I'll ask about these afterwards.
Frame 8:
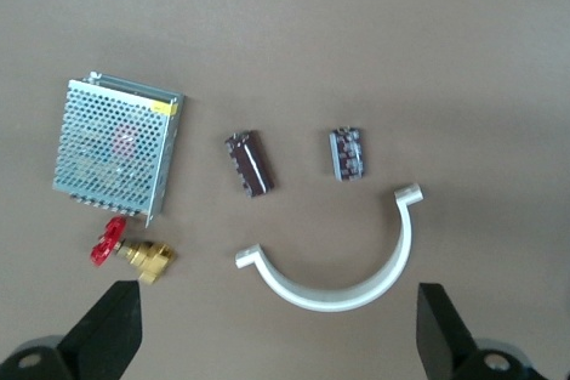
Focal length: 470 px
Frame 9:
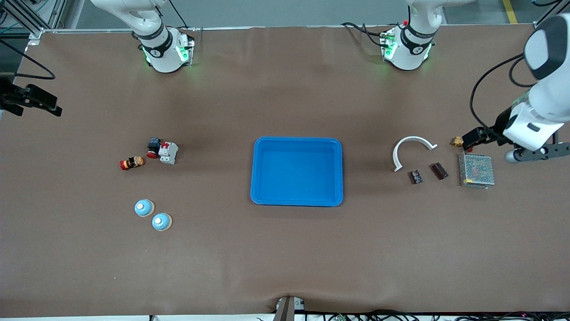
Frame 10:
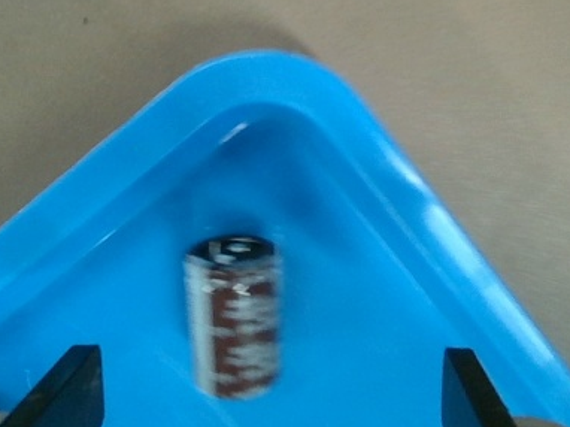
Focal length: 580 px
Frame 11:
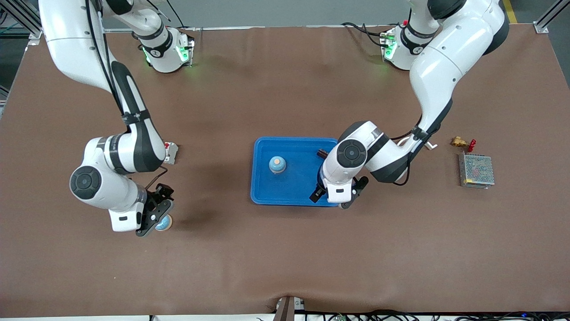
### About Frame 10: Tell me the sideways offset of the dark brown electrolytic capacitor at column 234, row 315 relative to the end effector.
Left: 13 mm

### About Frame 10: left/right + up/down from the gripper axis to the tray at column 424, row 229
Right: 44 mm, up: 41 mm

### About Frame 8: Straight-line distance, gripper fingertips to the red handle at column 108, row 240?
356 mm

